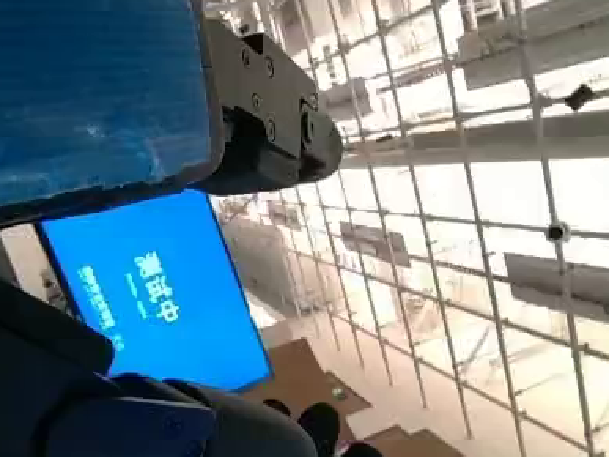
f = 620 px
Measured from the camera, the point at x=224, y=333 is 1.307 metres away.
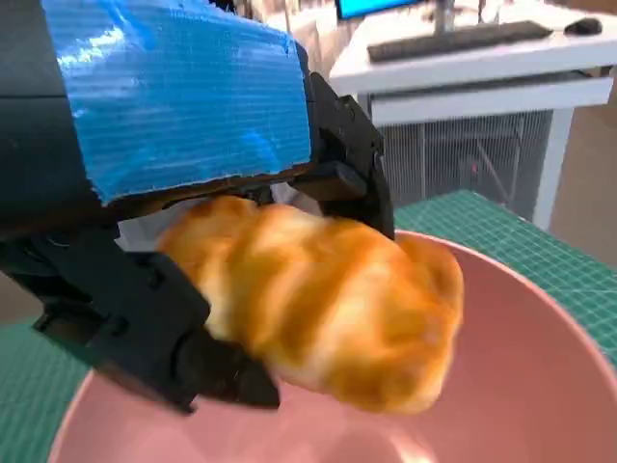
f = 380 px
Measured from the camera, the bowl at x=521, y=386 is 0.165 metres away.
